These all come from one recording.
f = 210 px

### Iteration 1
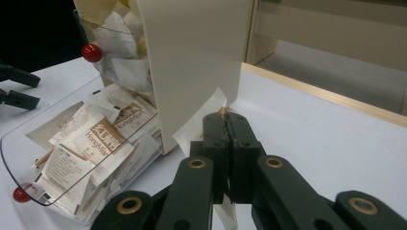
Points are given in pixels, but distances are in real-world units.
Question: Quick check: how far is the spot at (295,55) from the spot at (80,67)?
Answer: Roughly 2023 mm in a straight line.

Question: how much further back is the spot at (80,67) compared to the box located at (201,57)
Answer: Around 240 mm, I think.

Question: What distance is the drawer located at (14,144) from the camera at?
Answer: Somewhere near 223 mm.


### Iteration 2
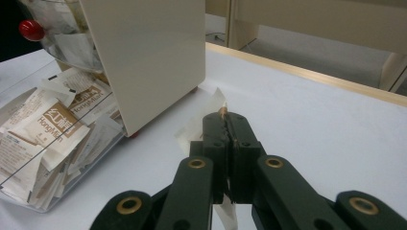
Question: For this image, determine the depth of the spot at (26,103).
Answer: It's 220 mm away.

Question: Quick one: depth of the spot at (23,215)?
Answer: That's 196 mm.

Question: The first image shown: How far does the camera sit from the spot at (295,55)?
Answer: 2040 mm, roughly.


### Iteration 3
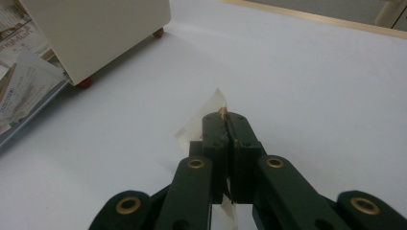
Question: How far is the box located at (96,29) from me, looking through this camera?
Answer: Approximately 198 mm.

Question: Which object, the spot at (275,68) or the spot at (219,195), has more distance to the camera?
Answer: The spot at (275,68) is more distant.

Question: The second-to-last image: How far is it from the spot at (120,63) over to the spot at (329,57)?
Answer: The distance is about 2011 mm.

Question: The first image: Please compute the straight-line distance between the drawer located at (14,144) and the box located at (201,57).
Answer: Around 222 mm, point to point.

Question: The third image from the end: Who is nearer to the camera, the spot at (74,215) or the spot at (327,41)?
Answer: The spot at (74,215) is in front.

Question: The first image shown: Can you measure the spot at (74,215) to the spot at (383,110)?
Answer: 501 mm or so.

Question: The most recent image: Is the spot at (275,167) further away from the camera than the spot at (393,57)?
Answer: No

